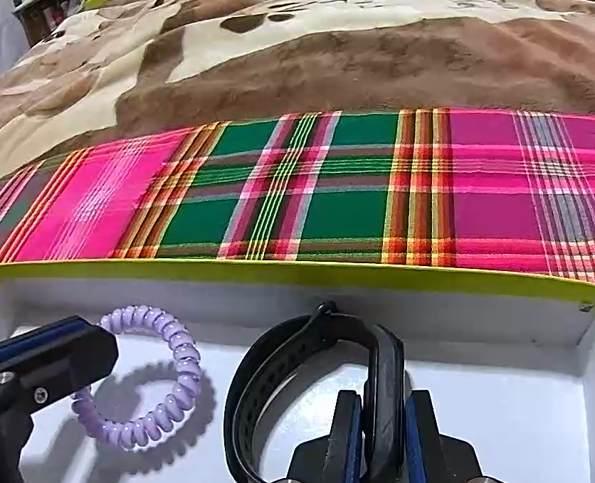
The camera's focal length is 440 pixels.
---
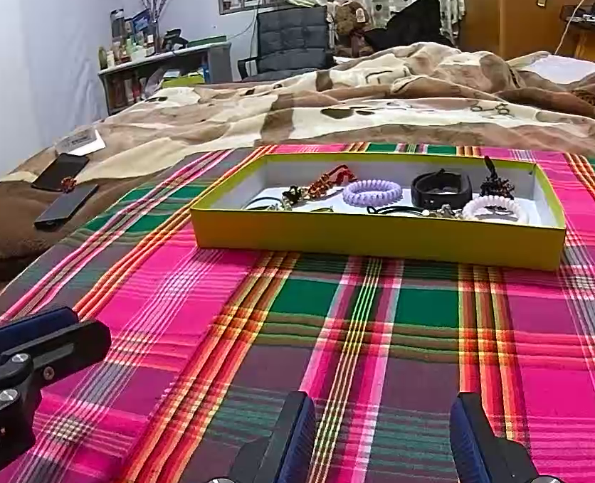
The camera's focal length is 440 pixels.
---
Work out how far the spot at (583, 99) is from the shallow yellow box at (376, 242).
Best guess: 0.962 m.
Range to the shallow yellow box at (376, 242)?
Roughly 0.298 m from the viewpoint.
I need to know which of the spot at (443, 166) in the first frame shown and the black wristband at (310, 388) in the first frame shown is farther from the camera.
The spot at (443, 166) in the first frame shown, I'd say.
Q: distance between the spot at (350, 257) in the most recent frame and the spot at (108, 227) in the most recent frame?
Around 0.270 m.
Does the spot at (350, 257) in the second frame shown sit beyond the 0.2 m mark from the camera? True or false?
true
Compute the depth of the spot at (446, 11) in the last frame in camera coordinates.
Estimated at 2.381 m.
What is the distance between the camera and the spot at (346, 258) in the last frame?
It's about 0.310 m away.
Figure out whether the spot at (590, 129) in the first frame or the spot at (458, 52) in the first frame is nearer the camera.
The spot at (590, 129) in the first frame sits closer.
